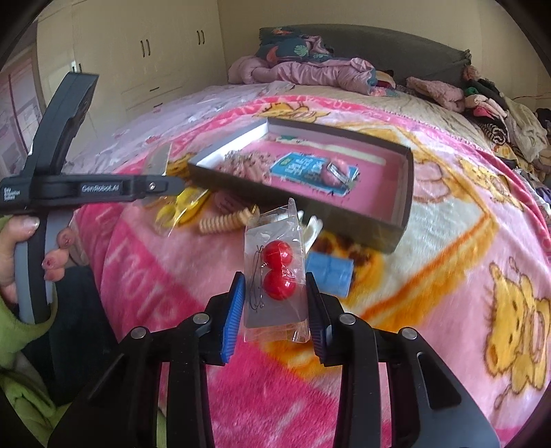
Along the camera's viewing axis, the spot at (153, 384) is 4.6 centimetres out.
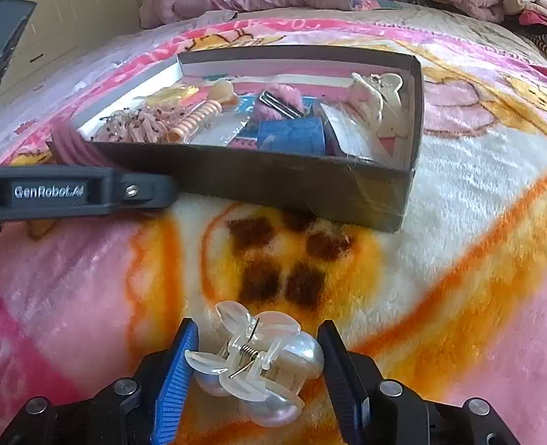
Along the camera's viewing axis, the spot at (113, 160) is 19.8 centimetres out.
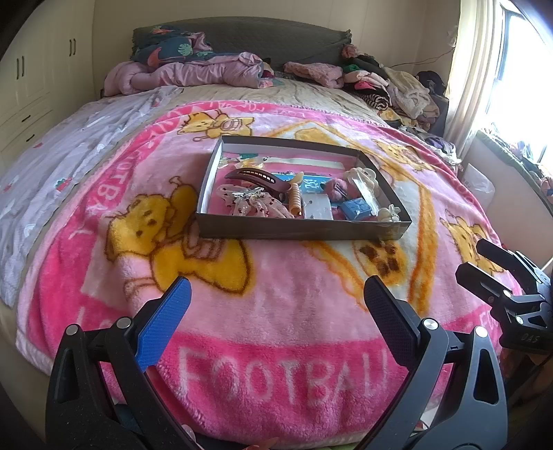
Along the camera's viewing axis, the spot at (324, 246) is 26.9 centimetres out.
